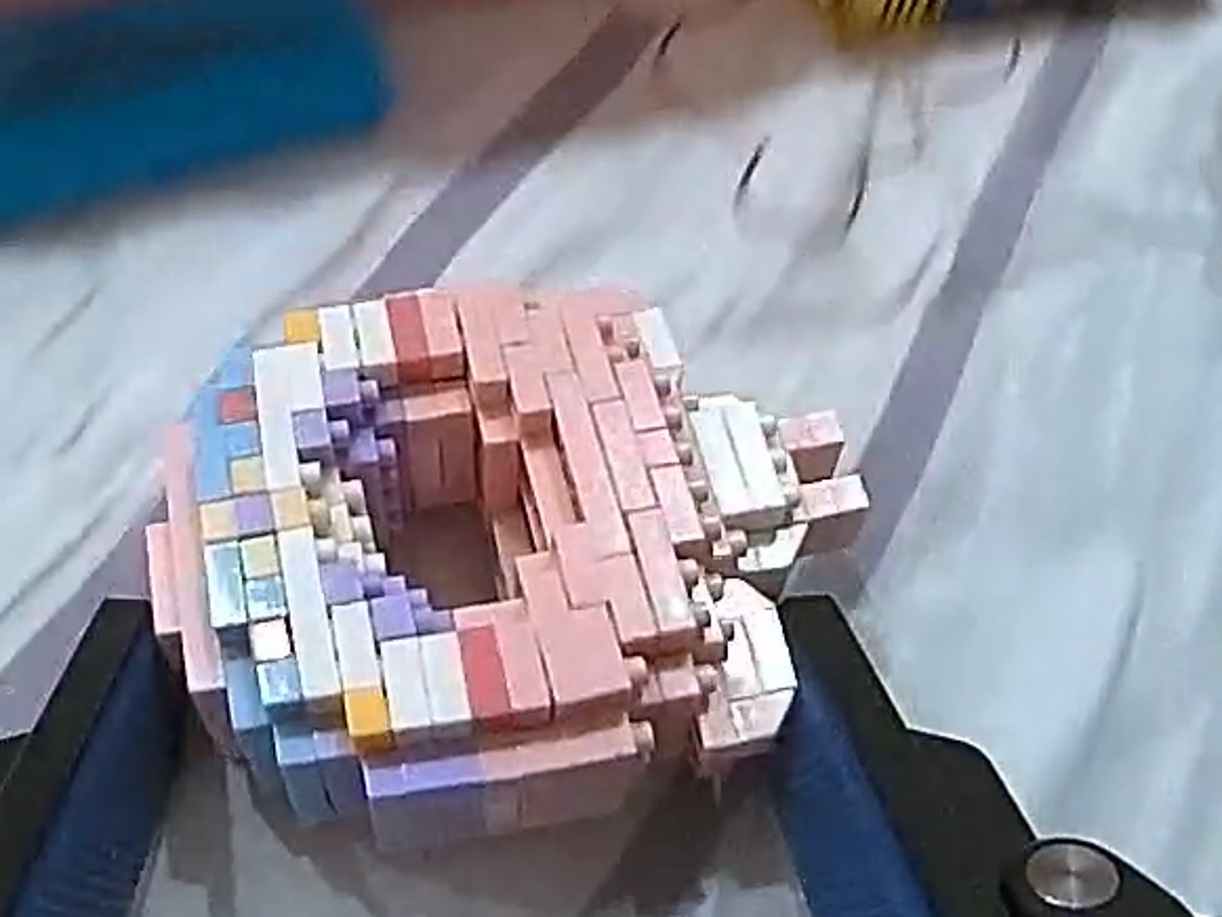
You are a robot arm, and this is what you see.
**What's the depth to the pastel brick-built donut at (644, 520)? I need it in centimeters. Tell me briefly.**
The depth of the pastel brick-built donut at (644, 520) is 10.6 cm.

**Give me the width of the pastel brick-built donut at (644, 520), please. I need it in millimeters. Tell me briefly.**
The pastel brick-built donut at (644, 520) is approximately 67 mm in width.

